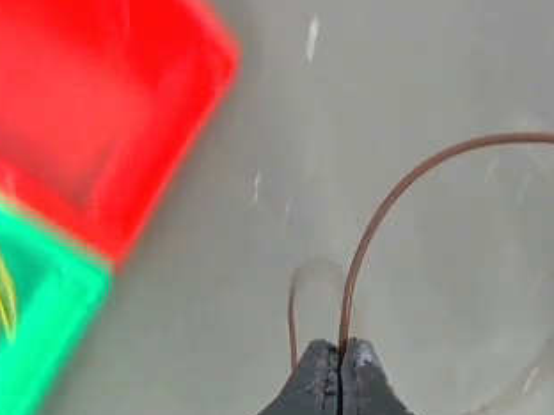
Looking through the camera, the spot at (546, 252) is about 36.4 cm away.
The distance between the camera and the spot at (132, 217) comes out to 32.3 cm.
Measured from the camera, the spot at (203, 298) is 34.7 cm away.
